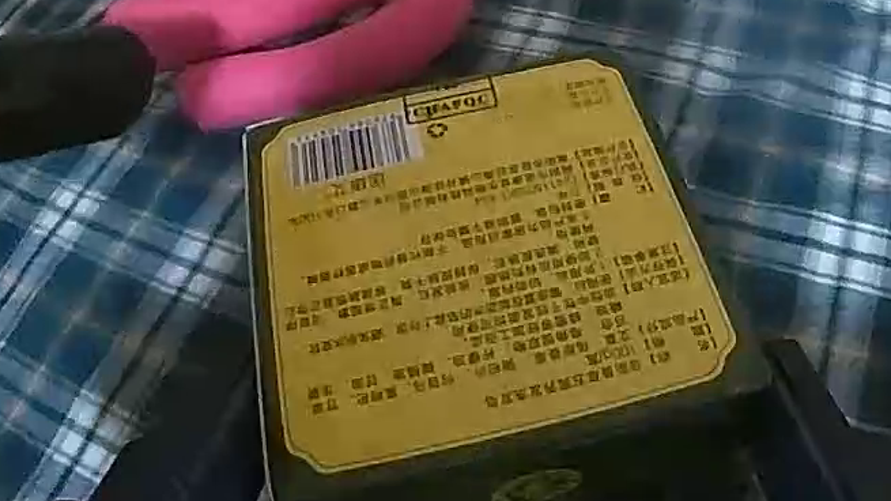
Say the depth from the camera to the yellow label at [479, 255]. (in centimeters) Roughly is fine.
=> The camera is 11 centimeters from the yellow label at [479, 255].
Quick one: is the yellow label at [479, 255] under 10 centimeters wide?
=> Yes.
